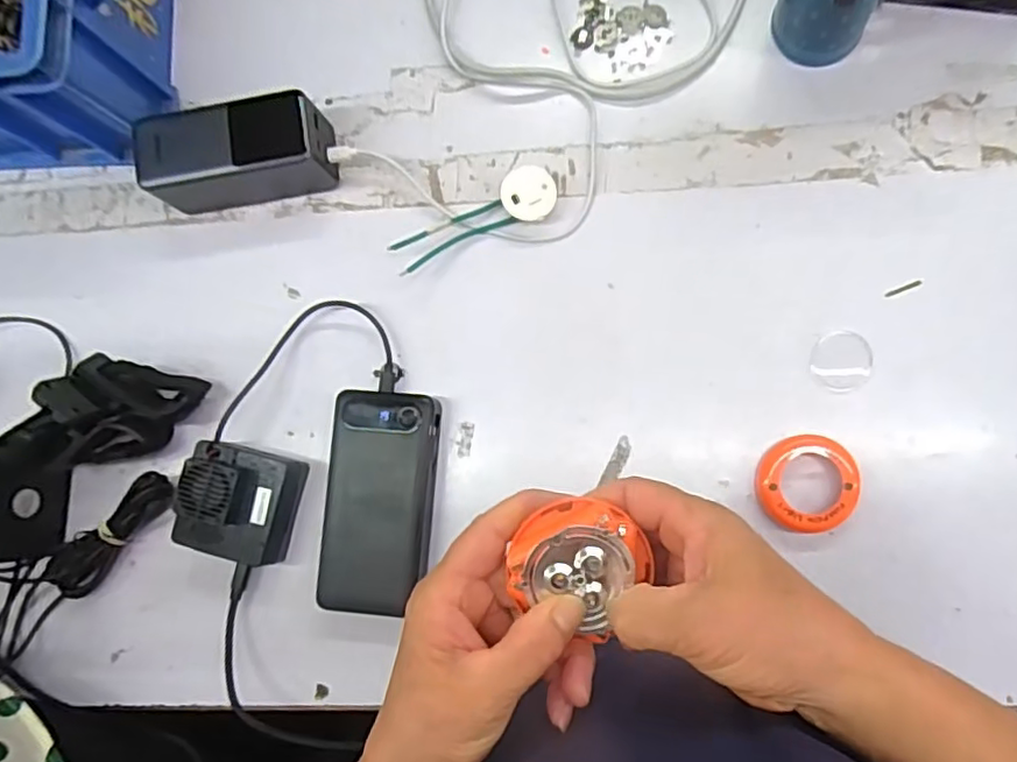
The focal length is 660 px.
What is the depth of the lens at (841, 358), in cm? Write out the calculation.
Edges: (808, 362), (873, 362)
True size ≈ 4.5 cm
Size in the image = 873 - 808 = 65 px
Depth = focal length · true size / size in the image = 660 · 4.5 / 65 = 45.7 cm
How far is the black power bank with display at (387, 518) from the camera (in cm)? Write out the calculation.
Edges: (391, 391), (368, 615)
True size ≈ 16.2 cm
Size in the image = √((391 - 368)² + (615 - 391)²) = 225 px
Depth = focal length · true size / size in the image = 660 · 16.2 / 225 = 47.5 cm
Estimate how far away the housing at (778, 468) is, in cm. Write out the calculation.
Edges: (753, 483), (861, 483)
True size ≈ 7.3 cm
Size in the image = 861 - 753 = 108 px
Depth = focal length · true size / size in the image = 660 · 7.3 / 108 = 44.6 cm
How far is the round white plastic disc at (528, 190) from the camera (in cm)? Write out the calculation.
Edges: (499, 194), (558, 194)
True size ≈ 4.3 cm
Size in the image = 558 - 499 = 59 px
Depth = focal length · true size / size in the image = 660 · 4.3 / 59 = 48.1 cm
